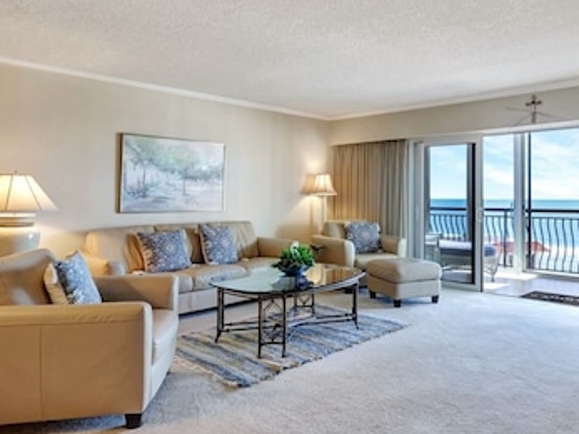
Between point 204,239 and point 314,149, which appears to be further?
point 314,149

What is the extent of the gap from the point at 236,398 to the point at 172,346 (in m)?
0.56

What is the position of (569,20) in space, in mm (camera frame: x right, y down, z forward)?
(2012, -1406, 3108)

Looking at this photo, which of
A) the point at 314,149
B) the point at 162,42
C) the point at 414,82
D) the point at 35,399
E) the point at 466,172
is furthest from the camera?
the point at 314,149

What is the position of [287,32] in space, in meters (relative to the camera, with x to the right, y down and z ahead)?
(0.01, -1.41, 3.62)

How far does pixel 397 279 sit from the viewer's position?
5019 millimetres

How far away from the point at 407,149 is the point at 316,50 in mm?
2834

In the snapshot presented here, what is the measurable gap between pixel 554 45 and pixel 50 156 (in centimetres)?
475

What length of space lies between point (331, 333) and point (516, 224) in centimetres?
461

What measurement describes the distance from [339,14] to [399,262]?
289cm

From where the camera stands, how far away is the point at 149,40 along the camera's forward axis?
398 cm

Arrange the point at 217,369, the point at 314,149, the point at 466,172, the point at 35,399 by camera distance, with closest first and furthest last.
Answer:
the point at 35,399 < the point at 217,369 < the point at 466,172 < the point at 314,149

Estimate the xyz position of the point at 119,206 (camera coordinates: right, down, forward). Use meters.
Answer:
(-1.78, -0.12, 5.36)

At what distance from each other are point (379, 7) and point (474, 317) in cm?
307

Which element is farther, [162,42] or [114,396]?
[162,42]

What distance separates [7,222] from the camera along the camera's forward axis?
417 centimetres

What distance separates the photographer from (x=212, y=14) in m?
3.34

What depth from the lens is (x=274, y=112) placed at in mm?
6658

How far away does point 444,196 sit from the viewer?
6263 millimetres

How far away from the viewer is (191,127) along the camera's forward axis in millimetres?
5856

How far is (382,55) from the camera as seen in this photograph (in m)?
4.09

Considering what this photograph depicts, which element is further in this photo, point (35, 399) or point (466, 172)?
point (466, 172)

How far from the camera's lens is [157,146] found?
219 inches
